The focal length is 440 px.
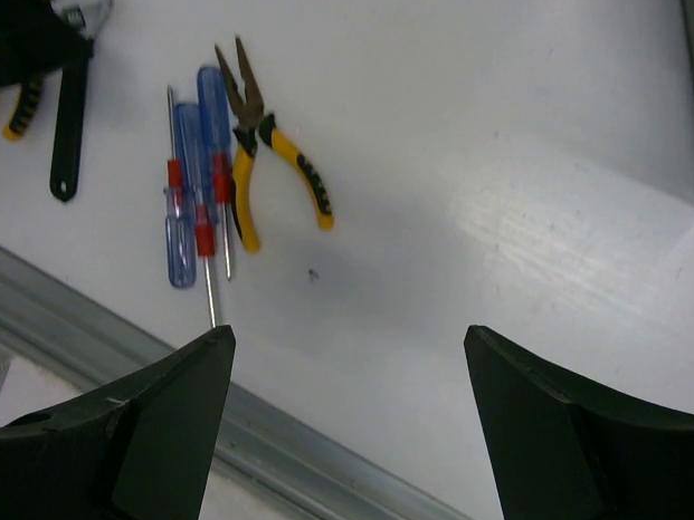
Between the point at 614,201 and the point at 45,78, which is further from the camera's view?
the point at 45,78

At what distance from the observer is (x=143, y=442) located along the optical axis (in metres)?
0.086

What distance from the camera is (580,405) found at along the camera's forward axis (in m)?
0.078

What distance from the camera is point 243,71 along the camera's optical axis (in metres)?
0.330

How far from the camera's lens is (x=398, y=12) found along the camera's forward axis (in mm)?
311

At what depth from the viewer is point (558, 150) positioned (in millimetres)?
299

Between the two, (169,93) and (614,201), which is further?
(169,93)

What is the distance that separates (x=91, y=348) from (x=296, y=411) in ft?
0.643

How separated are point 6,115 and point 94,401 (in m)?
0.415

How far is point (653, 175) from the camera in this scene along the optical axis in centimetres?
28.9

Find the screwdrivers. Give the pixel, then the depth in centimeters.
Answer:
(198, 206), 34.0 centimeters

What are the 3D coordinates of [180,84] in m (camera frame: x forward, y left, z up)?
(0.348, 0.131, 0.139)

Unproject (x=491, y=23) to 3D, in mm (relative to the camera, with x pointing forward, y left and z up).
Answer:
(299, -99, 162)

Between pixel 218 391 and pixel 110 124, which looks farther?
pixel 110 124

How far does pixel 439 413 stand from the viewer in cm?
33.5

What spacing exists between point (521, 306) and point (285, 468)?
0.233 metres

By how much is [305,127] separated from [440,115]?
0.328 ft

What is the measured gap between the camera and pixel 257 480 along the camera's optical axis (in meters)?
0.374
